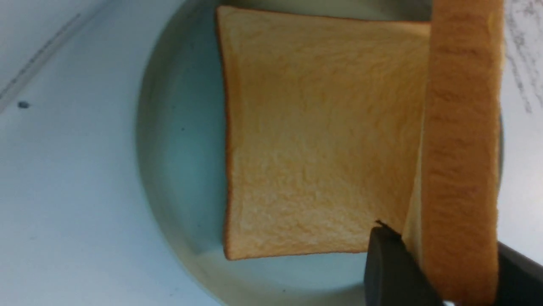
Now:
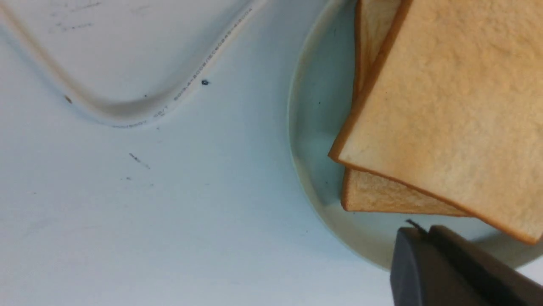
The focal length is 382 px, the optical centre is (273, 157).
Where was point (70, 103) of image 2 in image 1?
out of view
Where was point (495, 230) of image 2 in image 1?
hidden
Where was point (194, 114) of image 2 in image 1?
[6, 149]
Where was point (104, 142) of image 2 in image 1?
out of view
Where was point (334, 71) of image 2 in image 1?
[201, 88]
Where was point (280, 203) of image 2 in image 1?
[142, 260]
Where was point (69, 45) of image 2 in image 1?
out of view
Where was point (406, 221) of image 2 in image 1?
[301, 262]
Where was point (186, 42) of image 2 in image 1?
out of view
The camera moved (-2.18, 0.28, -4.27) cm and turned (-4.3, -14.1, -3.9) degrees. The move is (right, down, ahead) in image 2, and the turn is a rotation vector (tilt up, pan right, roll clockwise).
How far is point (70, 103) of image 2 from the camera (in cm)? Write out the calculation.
Match in image 1: out of view, so can't triangulate
Estimated depth ≈ 22.5 cm
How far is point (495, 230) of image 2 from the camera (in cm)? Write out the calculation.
Match in image 1: hidden, so can't triangulate
Estimated depth ≈ 23.0 cm
